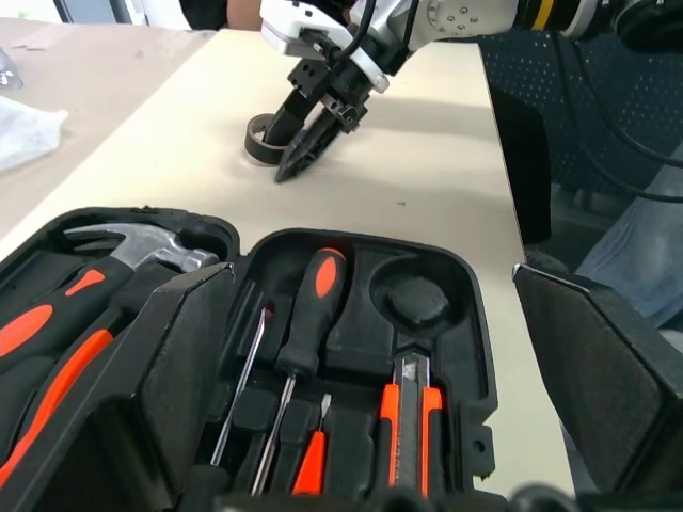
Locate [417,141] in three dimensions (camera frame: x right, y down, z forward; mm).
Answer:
(75, -115, 412)

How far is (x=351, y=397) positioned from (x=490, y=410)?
6.6 cm

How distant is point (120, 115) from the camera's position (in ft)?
1.406

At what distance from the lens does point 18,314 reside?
0.228 meters

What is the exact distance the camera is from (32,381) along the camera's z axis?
0.654 feet

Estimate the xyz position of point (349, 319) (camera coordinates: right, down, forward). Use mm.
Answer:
(5, 33, 229)

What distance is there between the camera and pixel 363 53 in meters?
0.296

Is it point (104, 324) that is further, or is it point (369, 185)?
point (369, 185)

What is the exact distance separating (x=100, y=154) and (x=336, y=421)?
33.2cm

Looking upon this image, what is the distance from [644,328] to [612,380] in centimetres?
1.0

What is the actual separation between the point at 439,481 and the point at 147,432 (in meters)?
0.146

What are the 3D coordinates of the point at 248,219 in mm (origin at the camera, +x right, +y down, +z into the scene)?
(-70, -30, 321)

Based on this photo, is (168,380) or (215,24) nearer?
(168,380)

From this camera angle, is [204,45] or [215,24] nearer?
[204,45]

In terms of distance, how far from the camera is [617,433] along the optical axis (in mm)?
67

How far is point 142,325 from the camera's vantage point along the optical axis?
69 millimetres

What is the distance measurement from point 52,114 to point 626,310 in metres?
0.498

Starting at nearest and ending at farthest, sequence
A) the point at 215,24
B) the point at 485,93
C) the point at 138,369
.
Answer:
the point at 138,369 → the point at 485,93 → the point at 215,24

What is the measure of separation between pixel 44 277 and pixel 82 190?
0.387ft

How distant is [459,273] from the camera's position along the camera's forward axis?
0.253 m

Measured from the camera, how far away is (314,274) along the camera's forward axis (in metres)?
0.249

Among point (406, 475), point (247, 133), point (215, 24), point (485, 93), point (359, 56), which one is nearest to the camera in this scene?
point (406, 475)

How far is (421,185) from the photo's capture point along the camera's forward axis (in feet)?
1.186
